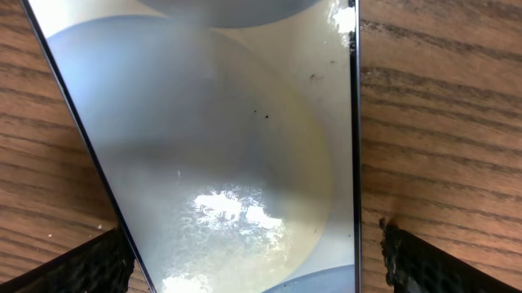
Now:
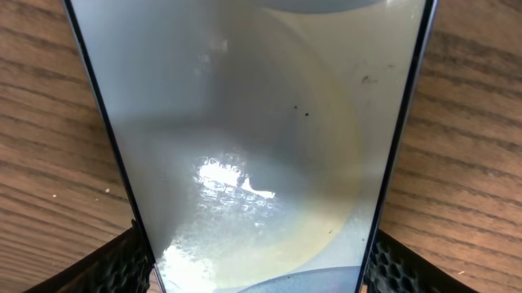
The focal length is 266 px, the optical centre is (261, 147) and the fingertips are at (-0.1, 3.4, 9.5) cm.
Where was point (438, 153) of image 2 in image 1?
[400, 171]
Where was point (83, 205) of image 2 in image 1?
[77, 243]
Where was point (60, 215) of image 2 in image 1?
[56, 254]
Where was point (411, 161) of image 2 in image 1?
[378, 181]
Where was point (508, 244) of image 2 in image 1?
[485, 254]
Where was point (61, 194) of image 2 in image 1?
[56, 234]
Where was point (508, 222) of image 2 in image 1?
[480, 232]
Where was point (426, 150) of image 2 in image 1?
[389, 170]
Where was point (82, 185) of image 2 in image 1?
[76, 223]
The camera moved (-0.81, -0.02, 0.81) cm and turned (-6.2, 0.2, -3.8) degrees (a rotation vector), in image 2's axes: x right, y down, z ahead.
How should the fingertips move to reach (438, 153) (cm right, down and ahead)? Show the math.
Match in image 1: (400, 171)
Lens distortion: small
With the camera's turn undone = (400, 171) rotated by (6.2, -0.2, 3.8) degrees = (397, 151)
Shift in x = 397 - 438 = -41 px
Pixels from centre = 397 - 261 = 136 px
Depth = (focal length * move right - pixels from centre * move ahead) / shift = (266 * (-0.81) - 136 * 0.81) / (-41) = (-215.46 - 110.16) / (-41) = -325.62 / (-41) = 7.9 cm
Right of the camera = (x - centre x) * depth / focal length = (438 - 261) * 7.9 / 266 = 5.3 cm
Down from the camera = (y - centre y) * depth / focal length = (153 - 147) * 7.9 / 266 = 0.2 cm
Offset = (right, down, depth) - fingertips = (5.3, 0.2, 7.9) - (-0.1, 3.4, 9.5) = (5.4, -3.2, -1.6) cm
Between the fingers? no
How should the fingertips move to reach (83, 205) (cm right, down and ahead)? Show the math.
Match in image 1: (77, 243)
Lens distortion: small
With the camera's turn undone = (77, 243) rotated by (6.2, -0.2, 3.8) degrees = (76, 200)
Shift in x = 76 - 83 = -7 px, too small to triangulate
Depth by eye: about 9.3 cm
Right of the camera = (x - centre x) * depth / focal length = (83 - 261) * 9.3 / 266 = -6.2 cm
Down from the camera = (y - centre y) * depth / focal length = (205 - 147) * 9.3 / 266 = 2.0 cm
Offset = (right, down, depth) - fingertips = (-6.2, 2.0, 9.3) - (-0.1, 3.4, 9.5) = (-6.1, -1.4, -0.2) cm
Between the fingers? no
